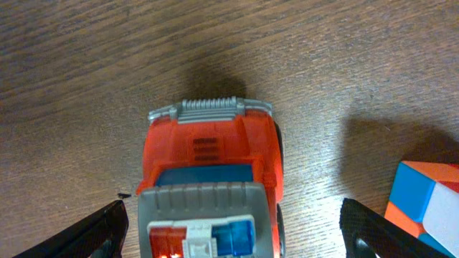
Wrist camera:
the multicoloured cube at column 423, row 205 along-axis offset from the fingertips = 13 millimeters
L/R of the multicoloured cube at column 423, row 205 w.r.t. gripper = right
